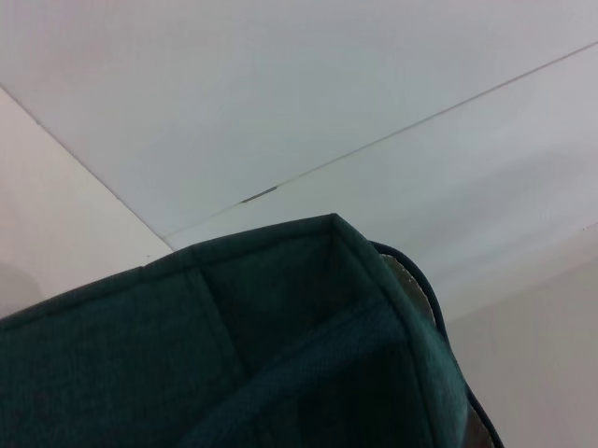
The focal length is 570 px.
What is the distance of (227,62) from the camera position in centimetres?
45.0

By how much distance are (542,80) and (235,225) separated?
0.387 meters

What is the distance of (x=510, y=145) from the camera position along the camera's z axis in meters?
0.759

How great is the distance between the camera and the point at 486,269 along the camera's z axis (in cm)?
124.6

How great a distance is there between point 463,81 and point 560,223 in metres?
0.679

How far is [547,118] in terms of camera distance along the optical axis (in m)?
0.730

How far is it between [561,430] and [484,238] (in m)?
0.753

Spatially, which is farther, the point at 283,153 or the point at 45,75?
the point at 283,153

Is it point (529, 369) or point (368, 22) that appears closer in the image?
point (368, 22)

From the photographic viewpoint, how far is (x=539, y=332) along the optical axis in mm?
1564

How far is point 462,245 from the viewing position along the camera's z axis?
1.046m

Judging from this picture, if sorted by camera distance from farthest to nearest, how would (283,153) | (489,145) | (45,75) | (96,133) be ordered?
1. (489,145)
2. (283,153)
3. (96,133)
4. (45,75)

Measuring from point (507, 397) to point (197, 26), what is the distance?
1.417 metres

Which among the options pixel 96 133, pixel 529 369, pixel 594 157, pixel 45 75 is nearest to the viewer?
pixel 45 75

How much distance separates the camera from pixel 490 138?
2.369ft

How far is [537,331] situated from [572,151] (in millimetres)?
854

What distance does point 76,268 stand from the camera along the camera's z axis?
1.320 feet

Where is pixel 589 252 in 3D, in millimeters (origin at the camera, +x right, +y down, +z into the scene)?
(748, 66, 1454)

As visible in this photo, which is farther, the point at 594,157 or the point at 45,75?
the point at 594,157

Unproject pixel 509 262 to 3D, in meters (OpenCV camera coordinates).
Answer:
(0.479, 0.080, 1.269)

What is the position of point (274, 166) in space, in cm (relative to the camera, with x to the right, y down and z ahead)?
(-2.0, -6.4, 60.1)

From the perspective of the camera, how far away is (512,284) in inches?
57.28

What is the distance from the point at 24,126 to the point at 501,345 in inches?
56.47
